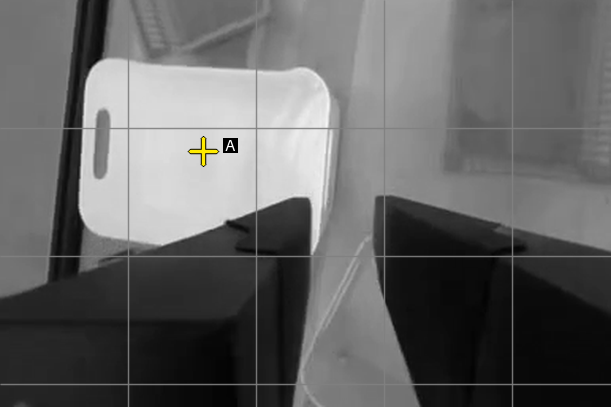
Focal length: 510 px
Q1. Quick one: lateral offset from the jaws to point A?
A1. 8.4 centimetres left

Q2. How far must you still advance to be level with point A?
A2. 29.5 centimetres

